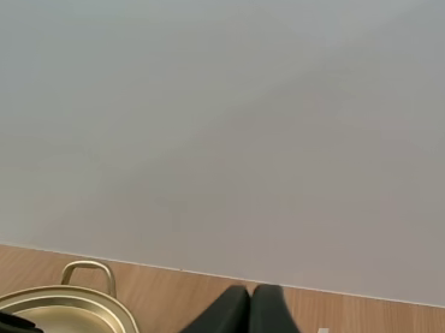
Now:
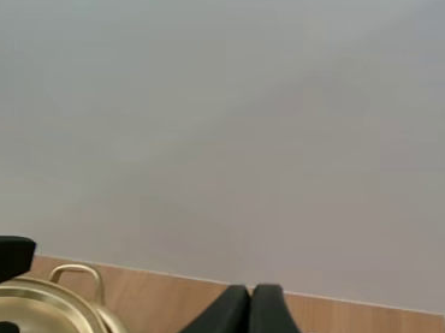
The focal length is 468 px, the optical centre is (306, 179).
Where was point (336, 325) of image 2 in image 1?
[346, 319]
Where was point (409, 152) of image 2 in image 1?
[420, 145]
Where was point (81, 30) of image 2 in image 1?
[89, 26]
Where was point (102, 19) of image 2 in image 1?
[110, 15]
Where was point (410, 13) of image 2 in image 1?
[420, 4]
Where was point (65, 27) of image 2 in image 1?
[73, 23]
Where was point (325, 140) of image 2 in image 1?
[334, 133]
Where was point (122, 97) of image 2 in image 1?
[130, 93]
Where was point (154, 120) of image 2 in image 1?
[163, 116]
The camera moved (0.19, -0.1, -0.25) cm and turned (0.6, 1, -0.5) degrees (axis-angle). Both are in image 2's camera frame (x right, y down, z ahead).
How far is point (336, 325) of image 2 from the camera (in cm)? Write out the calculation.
Match in image 1: (346, 319)
Lens distortion: small
Corrected for the turn = (346, 319) rotated by (-0.6, -1, 0.5) degrees = (337, 324)
Disparity in x = 337 − 336 = 1 px, too small to triangulate
Depth by eye ≈ 54.0 cm
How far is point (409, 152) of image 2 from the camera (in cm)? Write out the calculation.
Match in image 1: (420, 145)
Lens distortion: small
Corrected for the turn = (420, 145) rotated by (-0.6, -1, 0.5) degrees = (412, 151)
Disparity in x = 412 − 409 = 3 px, too small to triangulate
Depth by eye ≈ 45.6 cm
